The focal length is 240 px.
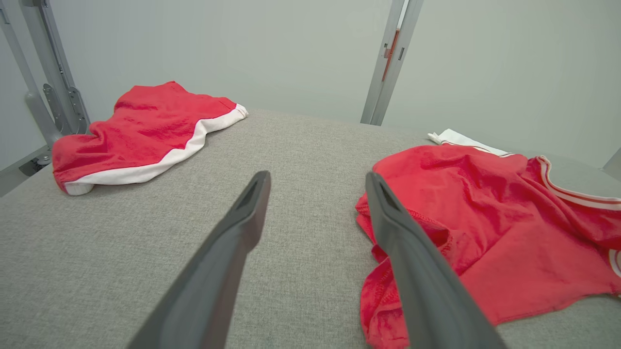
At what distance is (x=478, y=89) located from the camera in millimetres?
746

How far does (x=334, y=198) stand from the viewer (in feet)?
0.899

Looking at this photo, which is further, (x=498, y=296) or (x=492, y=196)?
(x=492, y=196)

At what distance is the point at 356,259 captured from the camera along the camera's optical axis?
0.711 ft

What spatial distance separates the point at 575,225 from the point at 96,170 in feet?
1.806

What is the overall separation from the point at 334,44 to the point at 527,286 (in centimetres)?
67.7

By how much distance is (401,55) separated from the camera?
69.9 centimetres

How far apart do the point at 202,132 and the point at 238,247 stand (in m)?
0.284

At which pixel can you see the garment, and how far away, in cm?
(484, 203), 28.4 cm

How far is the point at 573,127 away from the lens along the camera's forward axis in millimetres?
807

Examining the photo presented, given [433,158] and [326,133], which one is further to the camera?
[326,133]

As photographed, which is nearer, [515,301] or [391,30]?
[515,301]

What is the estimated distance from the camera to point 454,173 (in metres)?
0.317

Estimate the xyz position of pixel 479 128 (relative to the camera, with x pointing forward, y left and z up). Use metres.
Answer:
(0.819, -0.592, 0.135)

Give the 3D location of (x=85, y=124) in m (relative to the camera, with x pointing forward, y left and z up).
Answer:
(0.816, 0.803, 0.152)

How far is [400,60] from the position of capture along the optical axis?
706mm

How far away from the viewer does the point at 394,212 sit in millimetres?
81

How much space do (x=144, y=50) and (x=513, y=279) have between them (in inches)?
37.38
